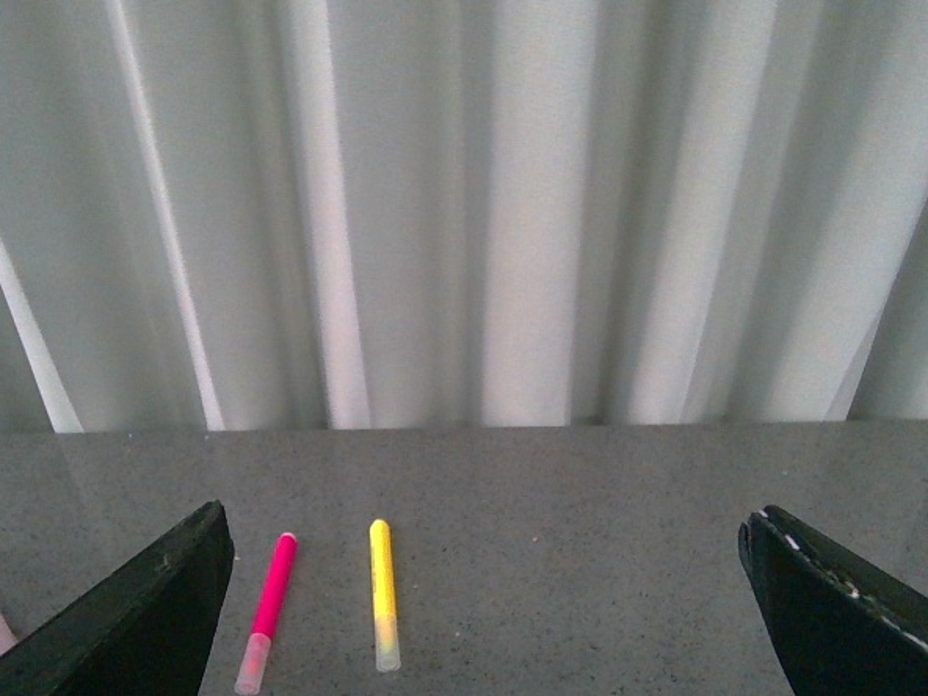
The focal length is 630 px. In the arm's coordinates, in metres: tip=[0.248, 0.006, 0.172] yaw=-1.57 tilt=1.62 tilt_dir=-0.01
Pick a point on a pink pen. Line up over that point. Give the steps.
Pink pen: pixel (267, 612)
Spot straight below the gripper: below the image
Gap right in the image ≈ -0.127 m
Gap up in the image ≈ 0.234 m
Image right, in the arm's axes = (cos(yaw), sin(yaw)) = (cos(-1.57), sin(-1.57)) = (0.001, -1.000)
Image up, in the arm's axes = (-sin(yaw), cos(yaw)) = (1.000, 0.001)
Move = gap right × image right + gap up × image up = -0.127 × (0.001, -1.000) + 0.234 × (1.000, 0.001) = (0.234, 0.127) m
New position = tip + move = (0.248, 0.006) + (0.234, 0.127) = (0.482, 0.133) m
Length of the move = √(0.234² + 0.127²) = 0.266 m
Already lined up (within 0.02 m)? 0.266 ≥ 0.02, so no
